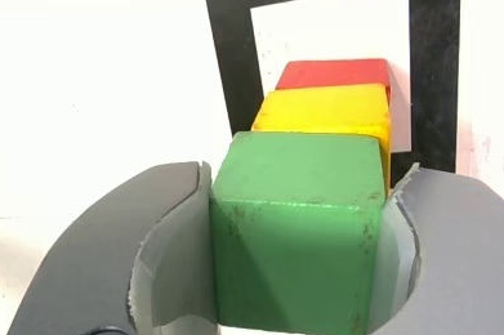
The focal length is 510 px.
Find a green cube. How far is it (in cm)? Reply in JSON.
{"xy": [297, 199], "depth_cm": 11.1}
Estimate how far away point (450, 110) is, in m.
0.206
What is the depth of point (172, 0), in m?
0.212
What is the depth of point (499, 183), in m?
0.217
